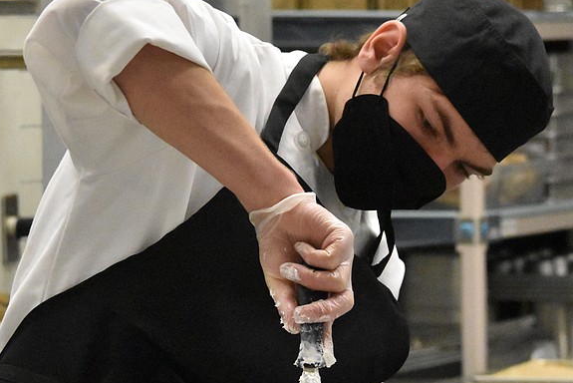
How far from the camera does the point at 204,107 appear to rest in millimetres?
3387

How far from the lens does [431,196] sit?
409 cm

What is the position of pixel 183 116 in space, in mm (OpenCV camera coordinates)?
(-108, -79, 3392)

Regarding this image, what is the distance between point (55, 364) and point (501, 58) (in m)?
0.63

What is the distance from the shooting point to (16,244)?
793 cm

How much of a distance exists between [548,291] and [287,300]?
5.01 meters

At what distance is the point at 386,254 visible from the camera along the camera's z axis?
4.20 metres

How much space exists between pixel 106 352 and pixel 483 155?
20.6 inches

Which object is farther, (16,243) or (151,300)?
(16,243)

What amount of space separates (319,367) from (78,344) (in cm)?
32

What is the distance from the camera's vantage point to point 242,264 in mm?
3765

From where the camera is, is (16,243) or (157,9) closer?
(157,9)

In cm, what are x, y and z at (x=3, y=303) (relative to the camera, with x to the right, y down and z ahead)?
(-58, 23, 662)

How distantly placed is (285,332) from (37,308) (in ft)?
1.02

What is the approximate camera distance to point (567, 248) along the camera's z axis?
10039 millimetres

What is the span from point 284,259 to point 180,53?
0.84 feet

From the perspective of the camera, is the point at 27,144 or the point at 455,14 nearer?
the point at 455,14

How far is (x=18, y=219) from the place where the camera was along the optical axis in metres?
7.28

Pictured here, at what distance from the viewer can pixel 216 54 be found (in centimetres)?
394

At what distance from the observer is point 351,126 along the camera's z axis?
3924 millimetres

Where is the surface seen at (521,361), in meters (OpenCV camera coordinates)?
(0.60, 0.43, 8.18)
